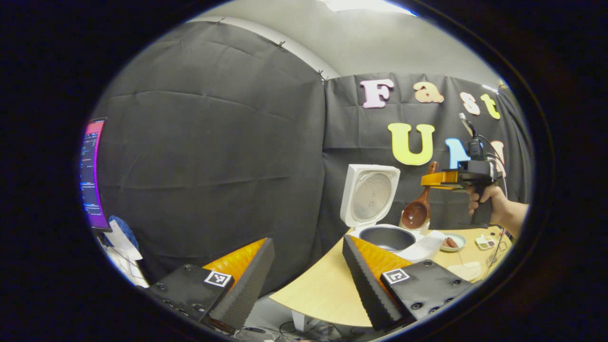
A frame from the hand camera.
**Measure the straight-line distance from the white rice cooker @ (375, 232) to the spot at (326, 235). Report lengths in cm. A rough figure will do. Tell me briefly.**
Straight line: 72 centimetres.

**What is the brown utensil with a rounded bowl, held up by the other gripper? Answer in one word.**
Ladle

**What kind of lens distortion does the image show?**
Round fisheye distortion with dark edges

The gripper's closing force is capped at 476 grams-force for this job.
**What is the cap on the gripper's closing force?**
476 grams-force

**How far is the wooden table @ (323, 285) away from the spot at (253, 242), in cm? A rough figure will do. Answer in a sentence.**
They're about 50 centimetres apart.

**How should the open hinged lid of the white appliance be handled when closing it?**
Swing it down gently on its hinge after checking that nothing is in the way.

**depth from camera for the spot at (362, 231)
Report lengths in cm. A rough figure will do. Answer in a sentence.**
That's 52 centimetres.

